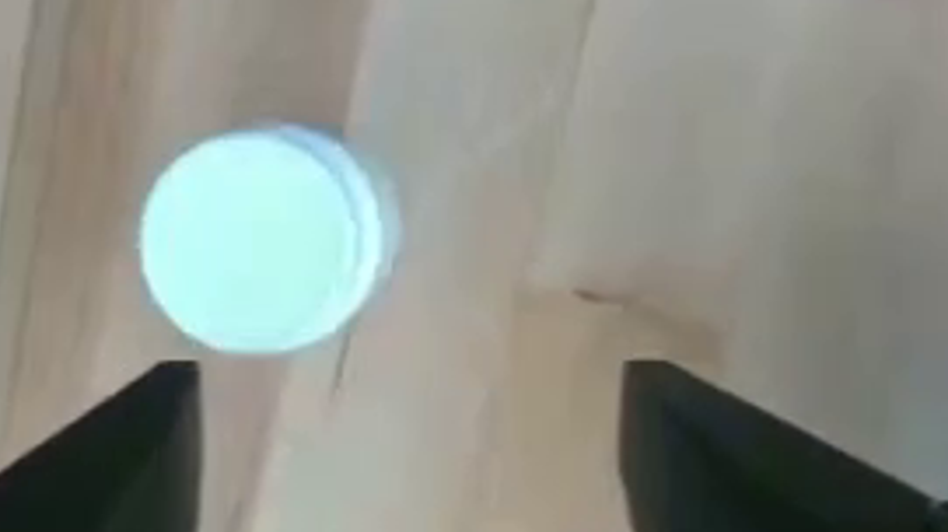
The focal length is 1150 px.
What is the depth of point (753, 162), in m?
0.242
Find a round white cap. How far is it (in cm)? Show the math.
Position in the image: (271, 222)
Edge pixels: (267, 127), (267, 351)
Apparent size = 351 - 127 = 224 px
Actual size ≈ 3.7 cm
Distance from the camera = focal length * actual size / apparent size = 1150 * 3.7 / 224 = 19.0 cm
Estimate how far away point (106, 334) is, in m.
0.263
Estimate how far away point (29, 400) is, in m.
0.266
